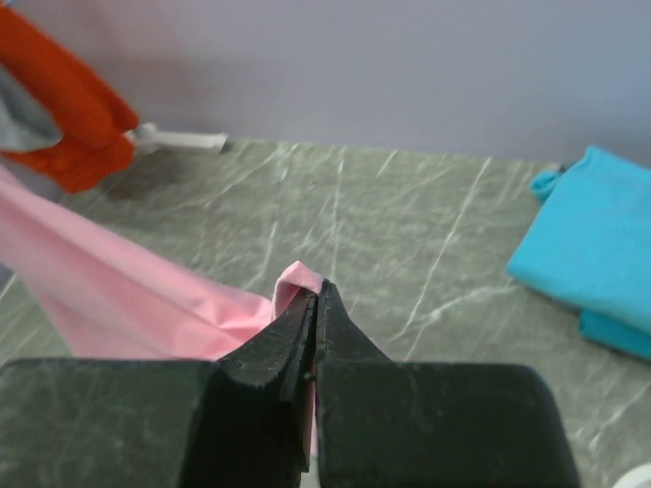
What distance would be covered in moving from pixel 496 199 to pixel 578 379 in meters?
0.263

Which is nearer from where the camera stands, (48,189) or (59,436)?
(59,436)

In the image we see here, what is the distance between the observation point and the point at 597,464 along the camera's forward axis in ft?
1.383

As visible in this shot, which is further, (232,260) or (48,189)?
(48,189)

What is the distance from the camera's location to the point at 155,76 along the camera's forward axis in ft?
2.289

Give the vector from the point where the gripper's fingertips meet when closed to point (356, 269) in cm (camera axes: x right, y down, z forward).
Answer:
(3.8, 2.2, 43.5)

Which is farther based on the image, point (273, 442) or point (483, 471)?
point (273, 442)

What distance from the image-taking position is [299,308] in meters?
0.114

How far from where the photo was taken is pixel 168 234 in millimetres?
688

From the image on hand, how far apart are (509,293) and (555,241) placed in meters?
0.089

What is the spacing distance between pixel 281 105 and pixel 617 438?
641mm

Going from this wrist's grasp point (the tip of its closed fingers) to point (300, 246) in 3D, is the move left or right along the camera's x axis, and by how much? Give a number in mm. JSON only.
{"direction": "left", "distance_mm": 46}

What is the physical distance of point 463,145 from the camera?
633 mm

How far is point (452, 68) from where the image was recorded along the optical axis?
523mm

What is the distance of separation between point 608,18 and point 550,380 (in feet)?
1.326

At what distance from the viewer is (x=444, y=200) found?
61.0 cm

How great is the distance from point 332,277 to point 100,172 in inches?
15.78

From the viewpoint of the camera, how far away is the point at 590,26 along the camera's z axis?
43.1cm

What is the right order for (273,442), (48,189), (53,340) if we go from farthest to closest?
(48,189)
(53,340)
(273,442)

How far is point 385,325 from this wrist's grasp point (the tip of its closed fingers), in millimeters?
406

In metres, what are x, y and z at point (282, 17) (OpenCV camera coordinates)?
(-0.069, -0.299, 0.529)

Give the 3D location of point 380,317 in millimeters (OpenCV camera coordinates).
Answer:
(64, 103, 544)

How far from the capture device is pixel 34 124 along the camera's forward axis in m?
0.495

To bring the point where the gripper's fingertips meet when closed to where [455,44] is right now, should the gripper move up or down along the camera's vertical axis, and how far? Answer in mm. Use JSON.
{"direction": "up", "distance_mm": 264}

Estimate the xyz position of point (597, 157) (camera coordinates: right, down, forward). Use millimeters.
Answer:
(340, -110, 511)

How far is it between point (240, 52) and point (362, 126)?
8.63 inches

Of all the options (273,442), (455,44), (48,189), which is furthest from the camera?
(48,189)
